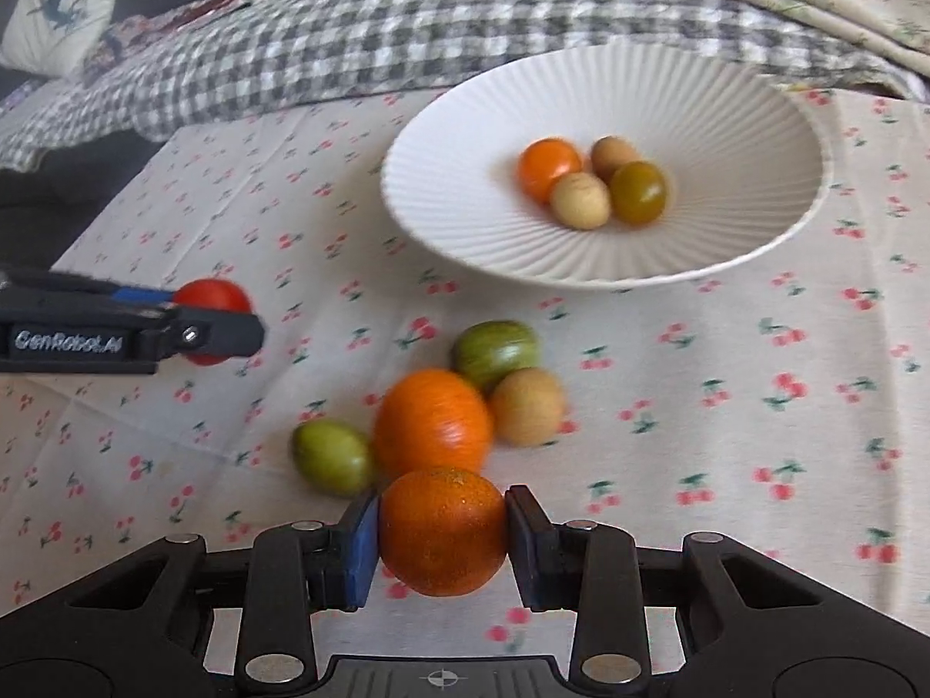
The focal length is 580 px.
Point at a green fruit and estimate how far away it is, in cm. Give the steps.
Location: (329, 454)
Opposite edges: (332, 419), (332, 494)
Size in the image = 494 − 419 = 75 px
True size ≈ 2.7 cm
Distance = focal length × true size / size in the image = 580 × 2.7 / 75 = 20.9 cm
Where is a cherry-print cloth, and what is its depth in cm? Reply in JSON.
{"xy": [848, 405], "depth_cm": 17.5}
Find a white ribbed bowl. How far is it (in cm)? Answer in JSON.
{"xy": [744, 162], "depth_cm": 23.9}
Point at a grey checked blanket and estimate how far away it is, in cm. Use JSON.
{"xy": [433, 5], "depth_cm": 40.2}
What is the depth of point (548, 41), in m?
0.36
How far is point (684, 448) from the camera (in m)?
0.18
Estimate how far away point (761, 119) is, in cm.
24.3
